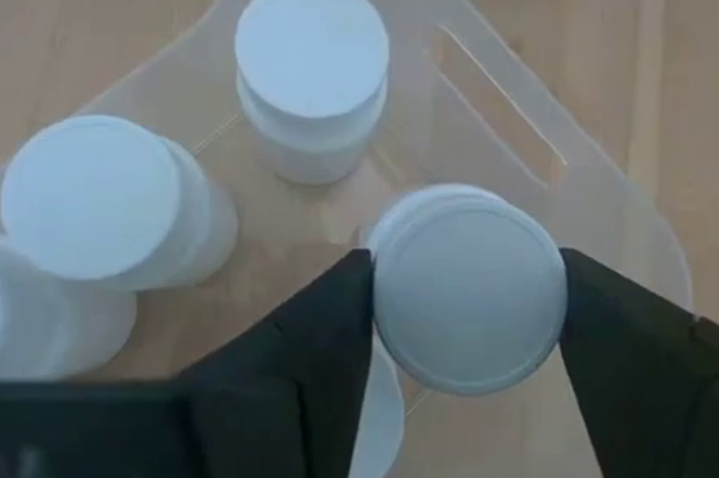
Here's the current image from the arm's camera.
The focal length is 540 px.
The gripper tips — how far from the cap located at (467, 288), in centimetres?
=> 1.5 cm
